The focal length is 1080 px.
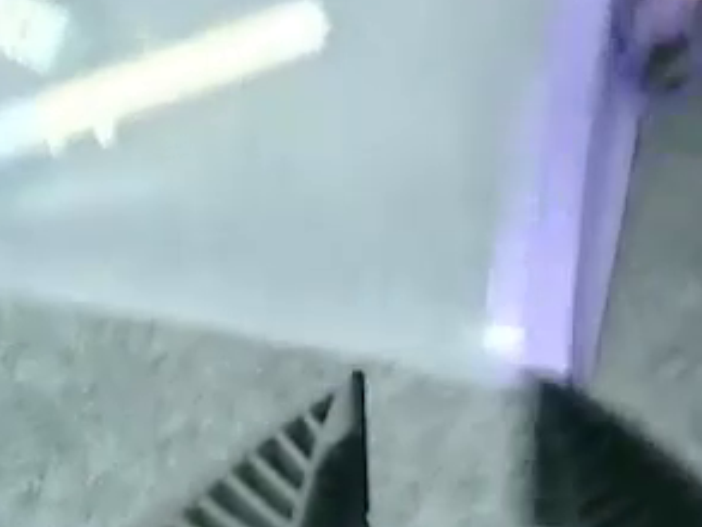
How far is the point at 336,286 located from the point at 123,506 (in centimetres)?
7.8

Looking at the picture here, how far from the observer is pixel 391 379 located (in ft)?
0.83

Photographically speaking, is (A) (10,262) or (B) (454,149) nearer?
(B) (454,149)

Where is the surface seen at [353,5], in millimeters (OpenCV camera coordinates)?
(1, -62, 260)

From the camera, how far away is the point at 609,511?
104 millimetres

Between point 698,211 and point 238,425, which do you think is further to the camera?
point 238,425

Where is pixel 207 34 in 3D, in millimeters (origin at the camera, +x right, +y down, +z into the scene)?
(-36, -58, 275)

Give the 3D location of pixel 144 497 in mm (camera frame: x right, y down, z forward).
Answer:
(-50, 58, 275)

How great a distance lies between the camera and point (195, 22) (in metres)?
0.28

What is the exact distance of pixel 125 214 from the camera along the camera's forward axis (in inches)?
11.08

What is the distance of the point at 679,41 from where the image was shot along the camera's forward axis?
227 mm

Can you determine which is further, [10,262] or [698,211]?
[10,262]

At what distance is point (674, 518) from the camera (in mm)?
103

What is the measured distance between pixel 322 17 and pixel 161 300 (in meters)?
0.08

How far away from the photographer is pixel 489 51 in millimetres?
246

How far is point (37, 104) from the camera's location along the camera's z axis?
0.963 ft

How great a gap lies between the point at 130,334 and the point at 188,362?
0.059 feet

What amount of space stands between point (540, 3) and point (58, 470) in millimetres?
167

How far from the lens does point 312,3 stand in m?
0.26

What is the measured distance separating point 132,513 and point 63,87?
0.11 meters

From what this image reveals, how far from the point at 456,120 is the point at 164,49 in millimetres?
81
